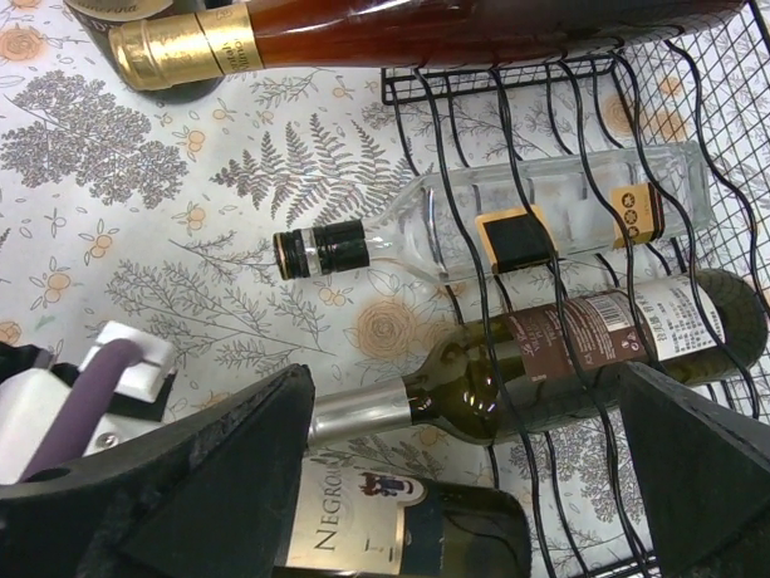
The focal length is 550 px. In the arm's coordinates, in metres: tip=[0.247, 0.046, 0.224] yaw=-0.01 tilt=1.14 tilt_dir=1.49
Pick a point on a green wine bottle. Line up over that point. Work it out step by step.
Green wine bottle: at (445, 396)
Spot straight below the gripper: (427, 414)
Offset right in the image ≈ 0.009 m
Offset up in the image ≈ 0.009 m
Image right, in the arm's axes = (cos(yaw), sin(yaw)) = (cos(-0.01), sin(-0.01)) = (1.000, -0.010)
Image up, in the arm's axes = (-sin(yaw), cos(yaw)) = (0.010, 1.000)
Move = offset right · image right + offset up · image up = 0.009 · (1.000, -0.010) + 0.009 · (0.010, 1.000) = (0.009, 0.009) m
Target = tip + move = (0.247, 0.046) + (0.009, 0.009) = (0.256, 0.055) m
Length of the move = √(0.009² + 0.009²) = 0.013 m
Lined up already (within 0.02 m)? 0.013 < 0.02, so yes
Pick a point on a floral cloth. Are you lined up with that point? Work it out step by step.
Floral cloth: at (112, 197)
Spot straight below the gripper: (427, 414)
Offset right in the image ≈ -0.214 m
Offset up in the image ≈ 0.148 m
Image right, in the arm's axes = (cos(yaw), sin(yaw)) = (cos(-0.01), sin(-0.01)) = (1.000, -0.010)
Image up, in the arm's axes = (-sin(yaw), cos(yaw)) = (0.010, 1.000)
Move = offset right · image right + offset up · image up = -0.214 · (1.000, -0.010) + 0.148 · (0.010, 1.000) = (-0.213, 0.150) m
Target = tip + move = (0.247, 0.046) + (-0.213, 0.150) = (0.034, 0.196) m
Length of the move = √((-0.213)² + 0.150²) = 0.261 m
Lined up (within 0.02 m)? 0.261 ≥ 0.02, so no
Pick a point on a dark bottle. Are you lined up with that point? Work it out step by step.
Dark bottle: at (264, 34)
Spot straight below the gripper: (427, 414)
Offset right in the image ≈ -0.085 m
Offset up in the image ≈ 0.167 m
Image right, in the arm's axes = (cos(yaw), sin(yaw)) = (cos(-0.01), sin(-0.01)) = (1.000, -0.010)
Image up, in the arm's axes = (-sin(yaw), cos(yaw)) = (0.010, 1.000)
Move = offset right · image right + offset up · image up = -0.085 · (1.000, -0.010) + 0.167 · (0.010, 1.000) = (-0.083, 0.168) m
Target = tip + move = (0.247, 0.046) + (-0.083, 0.168) = (0.164, 0.214) m
Length of the move = √((-0.083)² + 0.168²) = 0.187 m
Lined up (within 0.02 m)? 0.187 ≥ 0.02, so no
